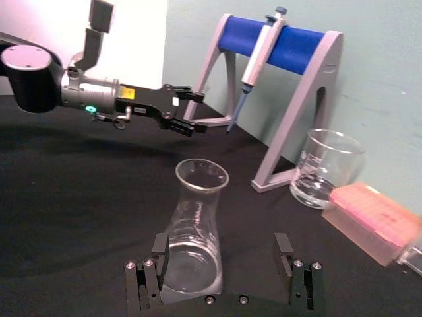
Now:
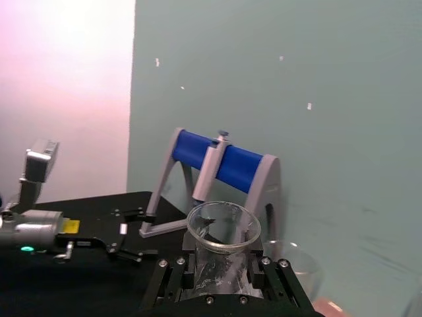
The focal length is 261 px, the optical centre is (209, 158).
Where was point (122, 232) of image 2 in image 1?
[174, 104]
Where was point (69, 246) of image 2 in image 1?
[128, 110]
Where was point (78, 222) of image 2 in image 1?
[133, 90]
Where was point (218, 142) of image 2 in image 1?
[275, 20]
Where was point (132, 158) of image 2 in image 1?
[168, 62]
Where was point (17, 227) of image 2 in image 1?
[81, 85]
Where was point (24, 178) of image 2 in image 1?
[90, 27]
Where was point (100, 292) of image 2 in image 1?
[152, 162]
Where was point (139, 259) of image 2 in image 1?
[192, 128]
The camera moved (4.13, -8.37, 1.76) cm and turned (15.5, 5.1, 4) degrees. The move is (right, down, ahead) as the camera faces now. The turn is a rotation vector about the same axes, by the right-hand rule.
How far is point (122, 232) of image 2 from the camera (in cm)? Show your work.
Same point in image 1: (174, 104)
Lens distortion: small
Corrected for the turn = (174, 104) rotated by (-15.5, -5.1, -4) degrees = (149, 178)
Disparity in y = 178 − 232 = -54 px
Pixels from centre = 178 − 158 = 20 px
Depth = (focal length × move down − pixels from centre × move ahead) ÷ disparity = (261 × (-8.37) − 20 × 1.76) ÷ (-54) = (-2184.57 − 35.2) ÷ (-54) = -2219.77 ÷ (-54) = 41.1 cm
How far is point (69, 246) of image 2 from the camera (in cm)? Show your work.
Same point in image 1: (128, 110)
Lens distortion: small
Corrected for the turn = (128, 110) rotated by (-15.5, -5.1, -4) degrees = (102, 188)
Disparity in y = 188 − 246 = -58 px
Pixels from centre = 188 − 158 = 30 px
Depth = (focal length × move down − pixels from centre × move ahead) ÷ disparity = (261 × (-8.37) − 30 × 1.76) ÷ (-58) = (-2184.57 − 52.8) ÷ (-58) = -2237.37 ÷ (-58) = 38.6 cm
